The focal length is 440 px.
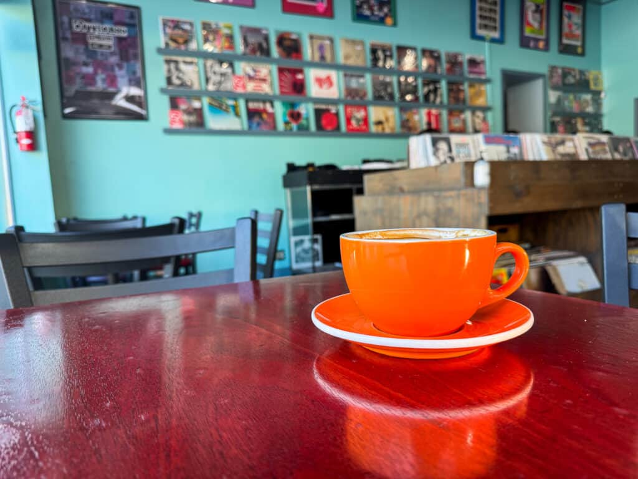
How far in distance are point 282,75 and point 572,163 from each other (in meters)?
2.97

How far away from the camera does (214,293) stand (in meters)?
0.71

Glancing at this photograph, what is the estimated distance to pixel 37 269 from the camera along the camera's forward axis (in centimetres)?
130

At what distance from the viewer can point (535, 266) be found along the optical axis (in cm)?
213

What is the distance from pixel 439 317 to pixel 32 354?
0.38 metres

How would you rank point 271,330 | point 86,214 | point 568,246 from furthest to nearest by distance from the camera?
1. point 86,214
2. point 568,246
3. point 271,330

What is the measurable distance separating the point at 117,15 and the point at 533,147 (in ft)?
11.4

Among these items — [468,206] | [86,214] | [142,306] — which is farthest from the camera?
[86,214]

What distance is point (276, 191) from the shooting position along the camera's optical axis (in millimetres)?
4426

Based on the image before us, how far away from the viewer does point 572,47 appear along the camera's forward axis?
238 inches

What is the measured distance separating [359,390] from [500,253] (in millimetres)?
193

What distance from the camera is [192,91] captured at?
398cm

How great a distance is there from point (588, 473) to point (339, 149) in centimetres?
456

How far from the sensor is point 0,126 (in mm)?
3236

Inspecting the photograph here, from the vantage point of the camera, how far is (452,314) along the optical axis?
0.35 meters

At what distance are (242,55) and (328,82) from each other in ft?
3.03

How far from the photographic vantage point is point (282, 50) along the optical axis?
4.33 meters

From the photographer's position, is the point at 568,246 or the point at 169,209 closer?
the point at 568,246

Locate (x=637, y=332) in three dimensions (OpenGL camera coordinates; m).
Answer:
(0.30, -0.09, -0.42)

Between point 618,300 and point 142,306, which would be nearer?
point 142,306

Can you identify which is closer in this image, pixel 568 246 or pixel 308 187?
pixel 568 246

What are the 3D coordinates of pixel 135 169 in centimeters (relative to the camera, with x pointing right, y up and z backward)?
(-161, 62, -387)

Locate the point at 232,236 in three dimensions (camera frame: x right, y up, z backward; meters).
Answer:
(-0.19, 0.01, -0.97)
